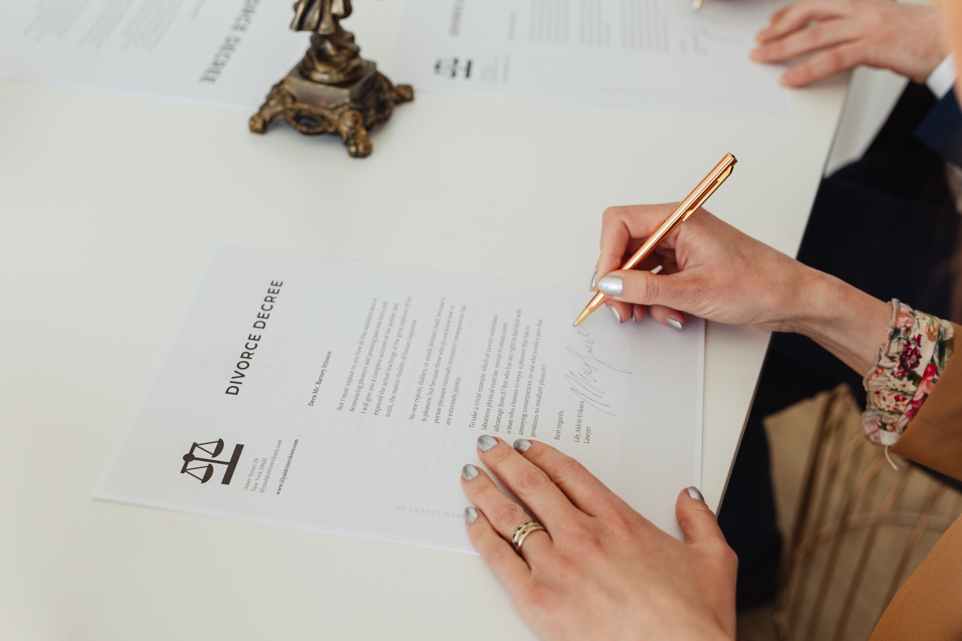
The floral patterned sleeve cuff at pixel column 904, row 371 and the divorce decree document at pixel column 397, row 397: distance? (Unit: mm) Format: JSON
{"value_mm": 275}
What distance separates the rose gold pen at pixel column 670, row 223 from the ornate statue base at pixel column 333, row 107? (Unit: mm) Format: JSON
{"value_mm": 233}
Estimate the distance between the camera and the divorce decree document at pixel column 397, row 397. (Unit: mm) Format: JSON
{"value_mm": 514}
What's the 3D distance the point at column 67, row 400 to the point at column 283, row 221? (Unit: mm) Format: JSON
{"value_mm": 158}
